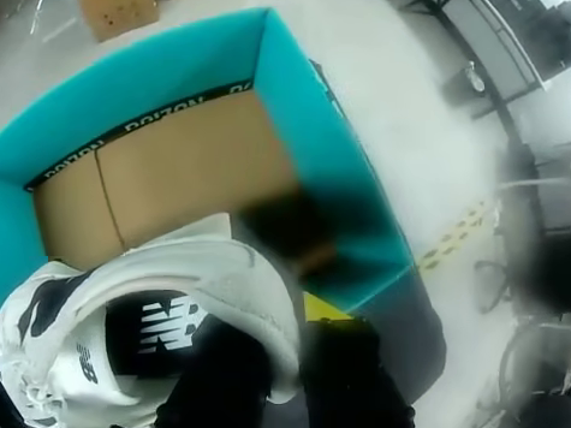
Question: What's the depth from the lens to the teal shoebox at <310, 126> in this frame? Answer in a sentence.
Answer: Seen from the camera, the teal shoebox at <310, 126> lies at a depth of 244 mm.

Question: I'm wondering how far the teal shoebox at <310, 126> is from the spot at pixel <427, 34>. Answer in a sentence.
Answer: Taking depth into account, the spot at pixel <427, 34> and the teal shoebox at <310, 126> are 2294 mm apart.

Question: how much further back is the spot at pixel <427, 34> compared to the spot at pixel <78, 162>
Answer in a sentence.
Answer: Measured from the camera, the spot at pixel <427, 34> sits behind the spot at pixel <78, 162> by 1262 mm.

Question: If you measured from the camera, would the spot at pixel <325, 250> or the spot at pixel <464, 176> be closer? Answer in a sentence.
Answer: In this photo, of the spot at pixel <325, 250> and the spot at pixel <464, 176>, the one closer to the camera is the spot at pixel <325, 250>.

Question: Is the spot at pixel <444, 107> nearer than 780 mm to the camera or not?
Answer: no

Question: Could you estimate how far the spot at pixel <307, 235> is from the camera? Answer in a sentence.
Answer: Along the camera's viewing axis, the spot at pixel <307, 235> is 333 mm out.

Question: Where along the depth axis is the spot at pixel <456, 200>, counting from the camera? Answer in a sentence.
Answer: The spot at pixel <456, 200> lies at roughly 1388 mm from the camera.

